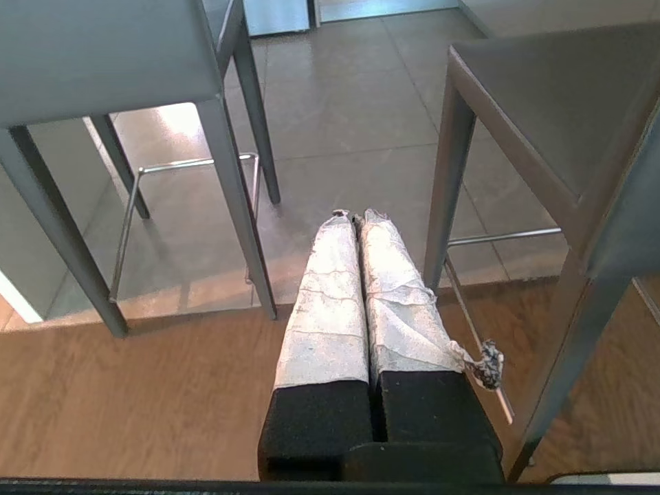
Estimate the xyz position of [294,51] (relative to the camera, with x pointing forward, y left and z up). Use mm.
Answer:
(2098, 169, 924)

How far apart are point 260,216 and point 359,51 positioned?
1154mm

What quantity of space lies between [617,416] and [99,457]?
95.7cm

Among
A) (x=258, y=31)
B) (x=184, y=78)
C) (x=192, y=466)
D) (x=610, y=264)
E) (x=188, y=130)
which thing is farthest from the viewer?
(x=258, y=31)

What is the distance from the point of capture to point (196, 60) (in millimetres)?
601

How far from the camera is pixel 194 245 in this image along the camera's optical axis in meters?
1.199

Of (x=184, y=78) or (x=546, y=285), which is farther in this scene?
(x=546, y=285)

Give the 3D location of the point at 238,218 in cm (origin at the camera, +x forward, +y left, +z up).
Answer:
(80.6, 16.7, 5.2)

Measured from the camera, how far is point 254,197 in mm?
1321

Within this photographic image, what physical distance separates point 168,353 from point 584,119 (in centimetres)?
87.0

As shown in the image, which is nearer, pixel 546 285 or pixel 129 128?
pixel 546 285

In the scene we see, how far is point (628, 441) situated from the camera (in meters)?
0.780

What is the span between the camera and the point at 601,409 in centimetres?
82.2

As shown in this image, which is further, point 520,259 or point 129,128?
point 129,128

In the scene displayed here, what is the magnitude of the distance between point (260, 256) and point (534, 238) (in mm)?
702

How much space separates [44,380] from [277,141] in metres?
1.006

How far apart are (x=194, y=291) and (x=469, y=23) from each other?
1.885m

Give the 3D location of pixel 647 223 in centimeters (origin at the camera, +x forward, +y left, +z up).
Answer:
(32.6, -22.8, 1.8)

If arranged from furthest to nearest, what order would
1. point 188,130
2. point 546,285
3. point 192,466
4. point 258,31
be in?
point 258,31 → point 188,130 → point 546,285 → point 192,466

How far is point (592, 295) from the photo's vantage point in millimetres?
384

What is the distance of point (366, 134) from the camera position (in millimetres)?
1548

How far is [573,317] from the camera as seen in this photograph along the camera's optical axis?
1.332 feet

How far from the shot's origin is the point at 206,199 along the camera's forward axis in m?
1.335
